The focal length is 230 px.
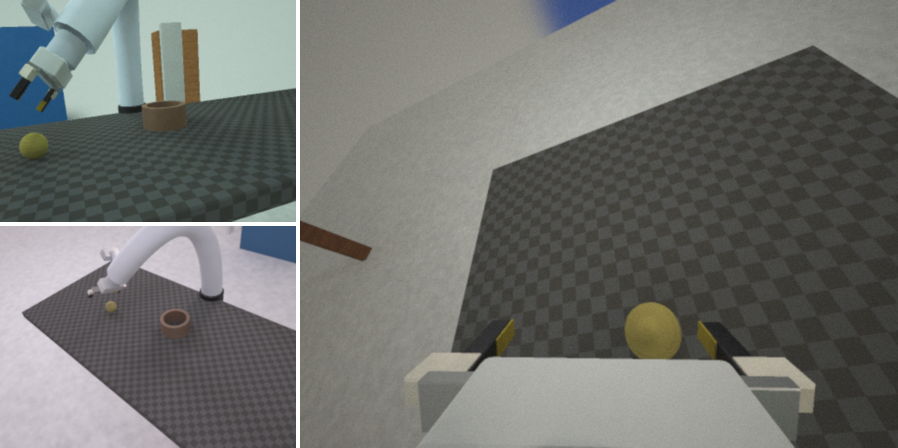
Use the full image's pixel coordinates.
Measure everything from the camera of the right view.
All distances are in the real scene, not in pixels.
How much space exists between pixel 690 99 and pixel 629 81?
1.986m

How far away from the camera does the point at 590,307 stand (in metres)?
0.231

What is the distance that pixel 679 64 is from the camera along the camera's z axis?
1875mm

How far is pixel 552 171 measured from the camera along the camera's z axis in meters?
0.363

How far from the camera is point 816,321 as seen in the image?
0.168 m

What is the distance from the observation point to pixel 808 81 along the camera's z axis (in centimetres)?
28.2

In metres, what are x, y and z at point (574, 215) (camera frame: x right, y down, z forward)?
(-0.032, -0.011, 0.301)

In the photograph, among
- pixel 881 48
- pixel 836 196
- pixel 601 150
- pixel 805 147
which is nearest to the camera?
pixel 836 196

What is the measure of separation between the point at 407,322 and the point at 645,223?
183.5 centimetres

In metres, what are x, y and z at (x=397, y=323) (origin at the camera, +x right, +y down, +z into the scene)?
(-1.281, 0.633, 1.482)

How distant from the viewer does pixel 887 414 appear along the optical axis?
0.136 metres

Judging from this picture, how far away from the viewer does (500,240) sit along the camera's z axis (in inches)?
12.75

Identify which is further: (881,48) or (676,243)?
(881,48)

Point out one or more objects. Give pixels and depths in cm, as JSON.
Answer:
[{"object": "ball", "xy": [652, 331], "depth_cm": 16.2}]

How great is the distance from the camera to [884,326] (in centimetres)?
15.5

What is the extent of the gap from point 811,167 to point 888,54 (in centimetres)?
189.8

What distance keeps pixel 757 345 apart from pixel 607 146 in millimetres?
289

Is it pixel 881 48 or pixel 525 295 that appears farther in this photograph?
pixel 881 48
